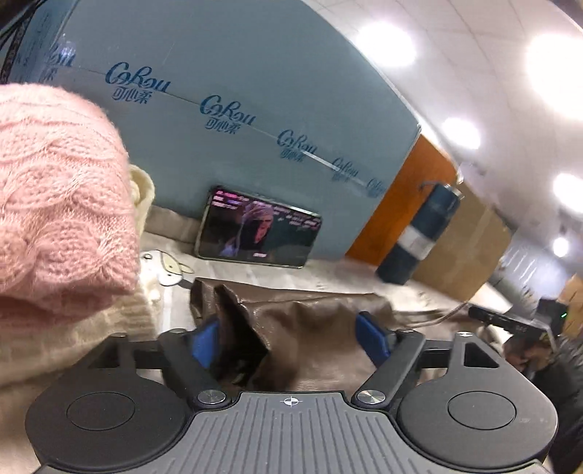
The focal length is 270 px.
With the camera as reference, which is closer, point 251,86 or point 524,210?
point 251,86

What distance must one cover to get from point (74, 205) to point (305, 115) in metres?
0.236

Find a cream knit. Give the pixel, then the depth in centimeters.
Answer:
[84, 328], 8.6 centimeters

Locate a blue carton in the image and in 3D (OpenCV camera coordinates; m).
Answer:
(237, 109), at (-0.050, -0.122, 0.210)

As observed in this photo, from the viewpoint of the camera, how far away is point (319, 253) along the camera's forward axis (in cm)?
40.6

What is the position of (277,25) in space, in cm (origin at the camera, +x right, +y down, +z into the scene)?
(-1.5, -19.3, 17.3)

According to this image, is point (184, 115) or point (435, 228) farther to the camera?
point (435, 228)

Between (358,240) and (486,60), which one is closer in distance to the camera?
(358,240)

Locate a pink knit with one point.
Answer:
(62, 197)

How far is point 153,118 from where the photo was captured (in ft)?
0.572

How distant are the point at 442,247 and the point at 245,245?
0.457 meters

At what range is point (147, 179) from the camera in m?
0.178

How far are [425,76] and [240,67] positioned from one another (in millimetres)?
3759

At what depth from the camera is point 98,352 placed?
0.231 ft

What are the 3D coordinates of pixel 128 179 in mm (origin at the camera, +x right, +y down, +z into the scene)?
(-74, -31, 101)

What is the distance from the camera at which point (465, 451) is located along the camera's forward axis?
0.035m

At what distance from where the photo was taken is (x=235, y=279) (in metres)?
0.253

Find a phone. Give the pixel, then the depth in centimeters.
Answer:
(257,230), 28.8 centimeters

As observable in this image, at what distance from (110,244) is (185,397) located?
0.052 m

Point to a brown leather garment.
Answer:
(310, 321)

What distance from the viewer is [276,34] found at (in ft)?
0.587

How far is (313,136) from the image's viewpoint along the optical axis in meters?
0.272

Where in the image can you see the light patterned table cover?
(346, 272)
